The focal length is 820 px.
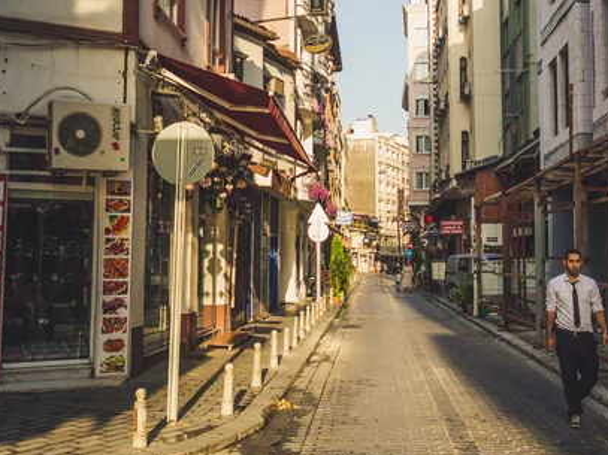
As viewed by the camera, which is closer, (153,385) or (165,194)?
(153,385)

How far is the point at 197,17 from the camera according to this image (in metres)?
15.8

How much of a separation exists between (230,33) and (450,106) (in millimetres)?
31983

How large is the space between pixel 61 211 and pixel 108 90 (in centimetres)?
177

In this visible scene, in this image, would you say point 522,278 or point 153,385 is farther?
point 522,278

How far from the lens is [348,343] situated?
18.7 meters

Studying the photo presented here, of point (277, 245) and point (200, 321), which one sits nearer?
point (200, 321)

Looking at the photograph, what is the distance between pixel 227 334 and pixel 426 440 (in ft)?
31.8

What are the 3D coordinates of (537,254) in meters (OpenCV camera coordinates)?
(4.83, 0.56, 16.92)

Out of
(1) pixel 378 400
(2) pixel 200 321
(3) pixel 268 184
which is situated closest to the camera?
(1) pixel 378 400

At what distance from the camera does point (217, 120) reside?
15.1 m

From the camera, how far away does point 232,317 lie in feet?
66.3

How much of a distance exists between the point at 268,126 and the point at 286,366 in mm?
3998

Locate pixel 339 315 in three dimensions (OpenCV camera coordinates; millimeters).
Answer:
(1228, 2992, 28202)

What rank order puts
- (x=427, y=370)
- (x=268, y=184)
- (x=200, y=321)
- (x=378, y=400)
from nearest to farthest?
(x=378, y=400), (x=427, y=370), (x=200, y=321), (x=268, y=184)

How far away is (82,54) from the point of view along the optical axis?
1134 centimetres

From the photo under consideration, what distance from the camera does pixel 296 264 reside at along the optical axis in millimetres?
36619

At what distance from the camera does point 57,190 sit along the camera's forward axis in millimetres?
11339

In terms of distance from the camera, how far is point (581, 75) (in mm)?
18896

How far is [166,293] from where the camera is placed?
14202 mm

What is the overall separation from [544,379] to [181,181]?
692cm

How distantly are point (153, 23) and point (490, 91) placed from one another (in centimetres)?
3186

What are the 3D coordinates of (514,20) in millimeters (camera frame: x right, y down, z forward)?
(8953, -8828, 34330)
